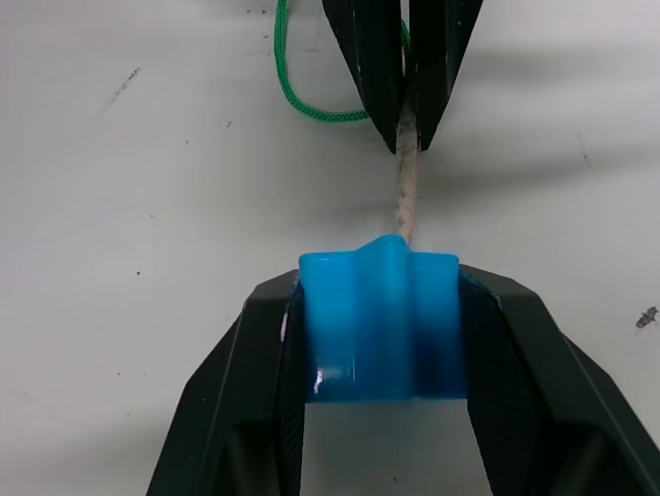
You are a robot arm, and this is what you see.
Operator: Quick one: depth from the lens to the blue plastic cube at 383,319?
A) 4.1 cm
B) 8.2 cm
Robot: B
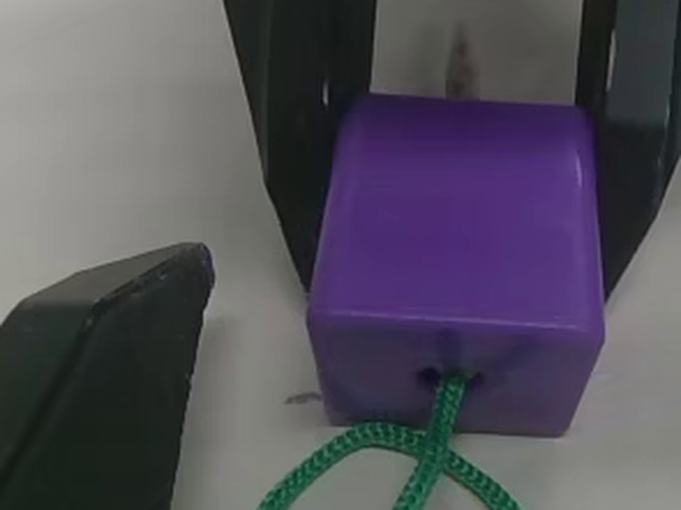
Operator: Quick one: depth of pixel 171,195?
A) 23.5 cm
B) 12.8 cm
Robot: B
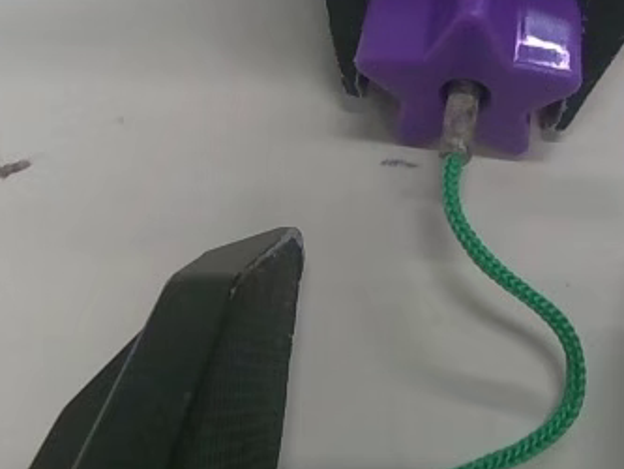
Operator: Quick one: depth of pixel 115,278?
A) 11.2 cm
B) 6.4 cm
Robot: A
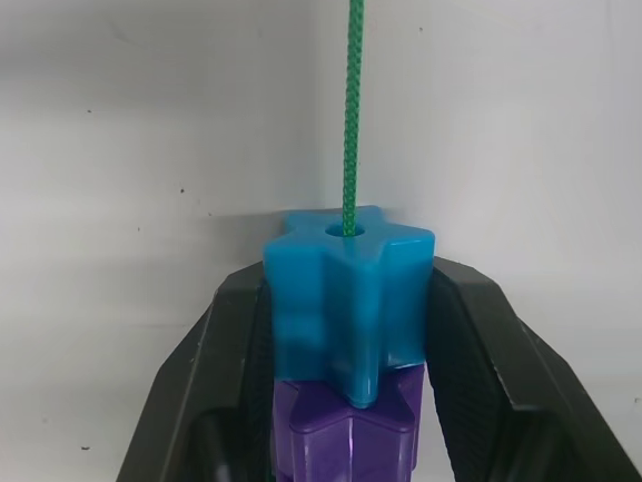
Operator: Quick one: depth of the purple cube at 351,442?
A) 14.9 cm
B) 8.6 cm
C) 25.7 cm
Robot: B
